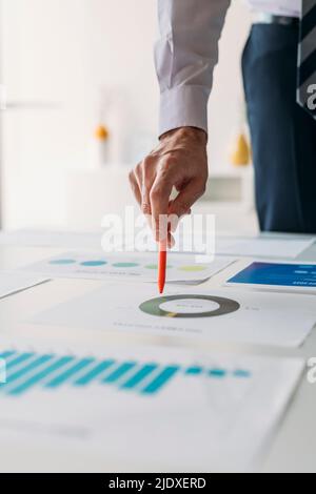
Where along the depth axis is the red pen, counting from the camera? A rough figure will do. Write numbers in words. one hundred thirty-eight centimetres
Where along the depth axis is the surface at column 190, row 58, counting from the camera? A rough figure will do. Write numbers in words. one hundred sixty-eight centimetres
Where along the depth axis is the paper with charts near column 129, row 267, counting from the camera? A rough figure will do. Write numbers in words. one hundred fifty-five centimetres
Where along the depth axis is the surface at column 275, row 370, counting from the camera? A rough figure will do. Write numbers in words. one hundred nine centimetres
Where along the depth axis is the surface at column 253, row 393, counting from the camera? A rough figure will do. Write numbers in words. one hundred three centimetres
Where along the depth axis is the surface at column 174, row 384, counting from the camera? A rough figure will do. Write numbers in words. one hundred six centimetres
